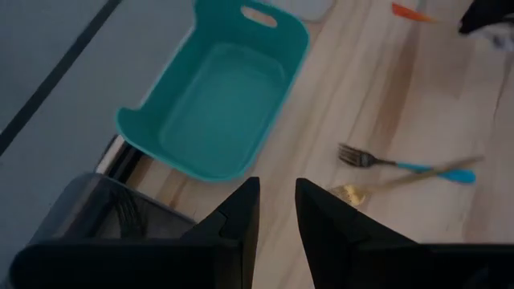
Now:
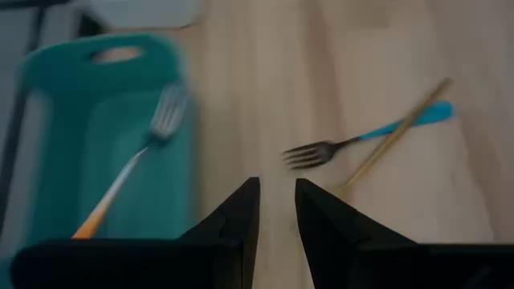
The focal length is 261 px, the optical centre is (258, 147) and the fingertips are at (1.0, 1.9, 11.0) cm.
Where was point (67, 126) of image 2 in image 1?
[195, 47]
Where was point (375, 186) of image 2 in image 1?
[389, 201]
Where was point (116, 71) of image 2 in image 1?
[250, 29]
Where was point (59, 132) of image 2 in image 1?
[190, 49]
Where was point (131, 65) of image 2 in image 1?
[263, 30]
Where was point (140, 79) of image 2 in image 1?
[262, 43]
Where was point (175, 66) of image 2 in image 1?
[302, 48]
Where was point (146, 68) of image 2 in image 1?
[272, 38]
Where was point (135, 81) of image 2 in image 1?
[258, 42]
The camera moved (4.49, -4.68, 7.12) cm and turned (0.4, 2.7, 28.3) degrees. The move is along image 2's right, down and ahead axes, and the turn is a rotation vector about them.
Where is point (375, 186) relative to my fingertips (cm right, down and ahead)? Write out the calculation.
Same point in image 1: (389, 201)
Lens distortion: small
Corrected for the turn = (389, 201) rotated by (-0.4, -2.7, -28.3) degrees = (384, 137)
Shift in y = 137 - 186 = -49 px
Pixels from centre = 137 - 147 = -10 px
Depth = (focal length * move down - pixels from centre * move ahead) / shift = (261 * (-4.68) - (-10) * 7.12) / (-49) = (-1221.48 - (-71.2)) / (-49) = -1150.28 / (-49) = 23.5 cm
Right of the camera = (x - centre x) * depth / focal length = (375 - 258) * 23.5 / 261 = 10.5 cm
Down from the camera = (y - centre y) * depth / focal length = (186 - 147) * 23.5 / 261 = 3.5 cm
Offset = (right, down, depth) - fingertips = (10.5, 3.5, 23.5) - (1.0, 1.9, 11.0) = (9.5, 1.6, 12.5) cm
Between the fingers? no
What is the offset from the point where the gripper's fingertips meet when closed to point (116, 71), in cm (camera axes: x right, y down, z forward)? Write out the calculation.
Same point in image 1: (250, 29)
Lens distortion: small
Corrected for the turn = (250, 29) rotated by (-0.4, -2.7, -28.3) degrees = (183, 51)
Shift in x = 183 - 116 = 67 px
Pixels from centre = 183 - 258 = -75 px
Depth = (focal length * move right - pixels from centre * move ahead) / shift = (261 * 4.49 - (-75) * 7.12) / 67 = (1171.89 - (-534)) / 67 = 1705.89 / 67 = 25.5 cm
Right of the camera ≈ -14.1 cm
Down from the camera ≈ -7.4 cm
Offset = (right, down, depth) - fingertips = (-14.1, -7.4, 25.5) - (1.0, 1.9, 11.0) = (-15.1, -9.3, 14.5) cm
Between the fingers? no
